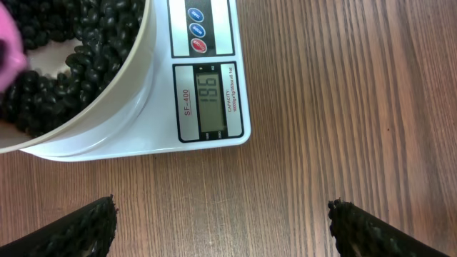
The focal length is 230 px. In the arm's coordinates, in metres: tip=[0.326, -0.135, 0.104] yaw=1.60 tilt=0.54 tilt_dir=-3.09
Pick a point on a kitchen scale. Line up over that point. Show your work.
Kitchen scale: at (186, 113)
Going straight down, the gripper lands at: (230, 176)
Offset right in the image ≈ -0.036 m
Offset up in the image ≈ 0.055 m
Image right, in the arm's axes = (cos(yaw), sin(yaw)) = (cos(1.60), sin(1.60)) = (-0.029, 1.000)
Image up, in the arm's axes = (-sin(yaw), cos(yaw)) = (-1.000, -0.029)
Move = offset right × image right + offset up × image up = -0.036 × (-0.029, 1.000) + 0.055 × (-1.000, -0.029) = (-0.054, -0.038) m
Target = tip + move = (0.326, -0.135) + (-0.054, -0.038) = (0.272, -0.173) m
Length of the move = √((-0.054)² + (-0.038)²) = 0.066 m
Lined up already (within 0.02 m)? 0.066 ≥ 0.02, so no
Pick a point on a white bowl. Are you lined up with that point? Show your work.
White bowl: at (123, 88)
Going straight down, the gripper lands at: (230, 176)
Offset right in the image ≈ -0.058 m
Offset up in the image ≈ 0.058 m
Image right, in the arm's axes = (cos(yaw), sin(yaw)) = (cos(1.60), sin(1.60)) = (-0.029, 1.000)
Image up, in the arm's axes = (-sin(yaw), cos(yaw)) = (-1.000, -0.029)
Move = offset right × image right + offset up × image up = -0.058 × (-0.029, 1.000) + 0.058 × (-1.000, -0.029) = (-0.056, -0.060) m
Target = tip + move = (0.326, -0.135) + (-0.056, -0.060) = (0.270, -0.195) m
Length of the move = √((-0.056)² + (-0.060)²) = 0.082 m
Lined up (within 0.02 m)? 0.082 ≥ 0.02, so no
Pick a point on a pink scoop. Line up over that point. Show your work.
Pink scoop: at (15, 61)
Going straight down, the gripper lands at: (230, 176)
Offset right in the image ≈ -0.156 m
Offset up in the image ≈ 0.088 m
Image right, in the arm's axes = (cos(yaw), sin(yaw)) = (cos(1.60), sin(1.60)) = (-0.029, 1.000)
Image up, in the arm's axes = (-sin(yaw), cos(yaw)) = (-1.000, -0.029)
Move = offset right × image right + offset up × image up = -0.156 × (-0.029, 1.000) + 0.088 × (-1.000, -0.029) = (-0.083, -0.159) m
Target = tip + move = (0.326, -0.135) + (-0.083, -0.159) = (0.243, -0.294) m
Length of the move = √((-0.083)² + (-0.159)²) = 0.179 m
Lined up already (within 0.02 m)? 0.179 ≥ 0.02, so no
